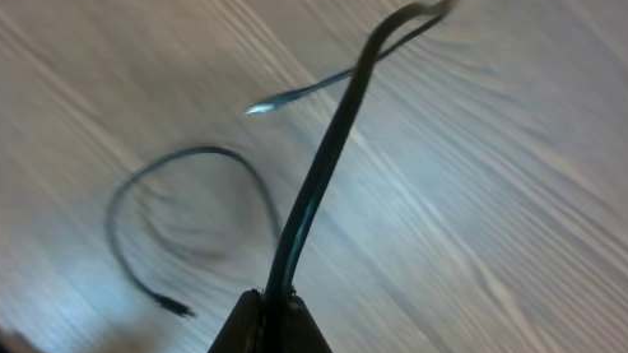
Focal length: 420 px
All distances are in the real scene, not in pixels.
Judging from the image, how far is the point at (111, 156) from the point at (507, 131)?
0.351 m
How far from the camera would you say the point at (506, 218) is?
0.383 m
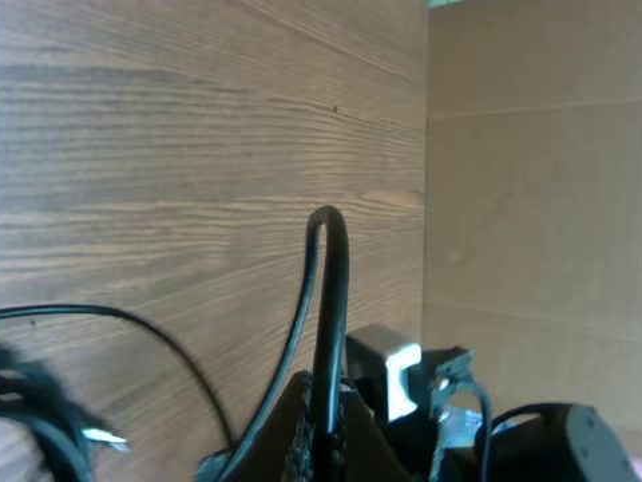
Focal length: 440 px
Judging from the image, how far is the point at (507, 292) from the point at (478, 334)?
0.105 m
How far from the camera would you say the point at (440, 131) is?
0.858 m
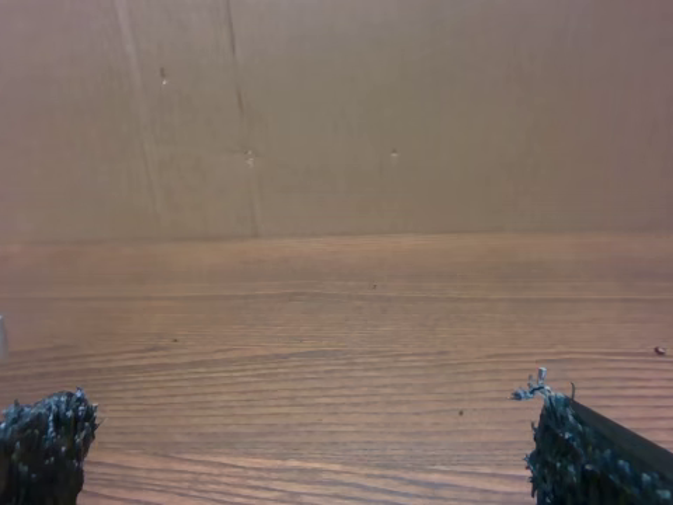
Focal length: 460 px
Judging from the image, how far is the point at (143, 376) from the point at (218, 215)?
0.303 m
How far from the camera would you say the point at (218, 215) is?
0.648 m
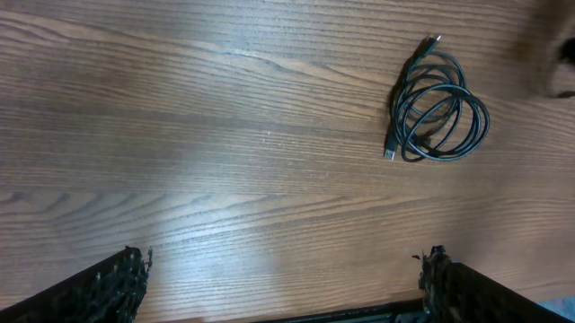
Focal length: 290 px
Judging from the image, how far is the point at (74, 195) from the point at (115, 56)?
0.147 m
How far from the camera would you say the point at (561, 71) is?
0.446 m
